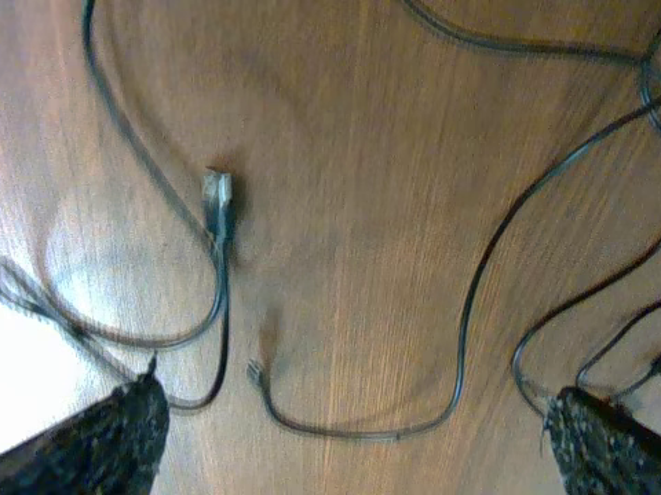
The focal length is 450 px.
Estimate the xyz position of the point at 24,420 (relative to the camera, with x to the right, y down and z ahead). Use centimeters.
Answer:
(-16.3, 9.2, 25.2)

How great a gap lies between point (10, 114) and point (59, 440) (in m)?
0.16

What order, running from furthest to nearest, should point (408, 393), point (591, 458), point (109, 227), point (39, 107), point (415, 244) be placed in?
point (408, 393) > point (415, 244) > point (109, 227) > point (39, 107) > point (591, 458)

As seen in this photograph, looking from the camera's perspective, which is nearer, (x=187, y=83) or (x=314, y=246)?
(x=187, y=83)

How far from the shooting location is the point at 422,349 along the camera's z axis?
26.5cm

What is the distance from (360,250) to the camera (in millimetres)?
226

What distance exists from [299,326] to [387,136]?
0.365 feet

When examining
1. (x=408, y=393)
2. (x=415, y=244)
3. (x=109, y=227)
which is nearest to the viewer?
(x=109, y=227)

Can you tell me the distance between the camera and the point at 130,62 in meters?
0.17

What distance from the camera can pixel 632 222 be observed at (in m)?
0.24

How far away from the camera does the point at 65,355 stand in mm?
235

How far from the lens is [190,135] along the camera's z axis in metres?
0.19

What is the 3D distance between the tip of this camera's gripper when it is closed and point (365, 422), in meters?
0.21

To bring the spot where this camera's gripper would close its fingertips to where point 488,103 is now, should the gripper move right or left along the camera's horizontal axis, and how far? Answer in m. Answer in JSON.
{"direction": "right", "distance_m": 0.064}

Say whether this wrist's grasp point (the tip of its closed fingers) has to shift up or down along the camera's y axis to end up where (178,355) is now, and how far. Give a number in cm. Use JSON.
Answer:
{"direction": "down", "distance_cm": 2.3}

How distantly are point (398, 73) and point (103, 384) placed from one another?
21.7 centimetres

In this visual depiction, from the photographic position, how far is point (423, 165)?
0.21 metres

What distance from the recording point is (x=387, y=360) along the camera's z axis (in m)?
0.27

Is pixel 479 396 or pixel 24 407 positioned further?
pixel 479 396

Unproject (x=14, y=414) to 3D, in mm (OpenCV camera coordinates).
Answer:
(-166, 89, 249)

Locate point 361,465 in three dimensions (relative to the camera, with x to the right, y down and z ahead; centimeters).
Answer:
(2.2, 15.3, 31.2)

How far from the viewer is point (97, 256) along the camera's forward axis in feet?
0.69

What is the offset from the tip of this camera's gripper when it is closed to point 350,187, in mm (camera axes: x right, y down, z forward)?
(2, -62, 114)

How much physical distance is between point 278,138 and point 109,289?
109 mm

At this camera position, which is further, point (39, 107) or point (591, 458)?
point (39, 107)

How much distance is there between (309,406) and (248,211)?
13.5 centimetres

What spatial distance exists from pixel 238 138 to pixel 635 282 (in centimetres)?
24.8
